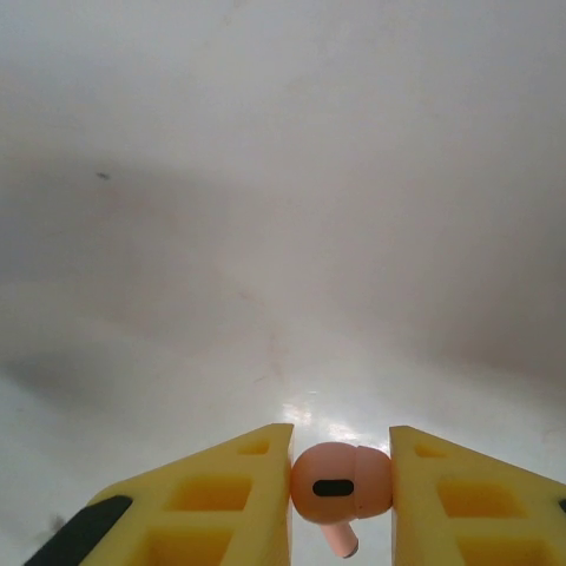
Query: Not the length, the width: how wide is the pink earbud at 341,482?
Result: roughly 0.016 m
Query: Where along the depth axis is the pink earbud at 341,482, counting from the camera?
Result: Approximately 0.080 m.
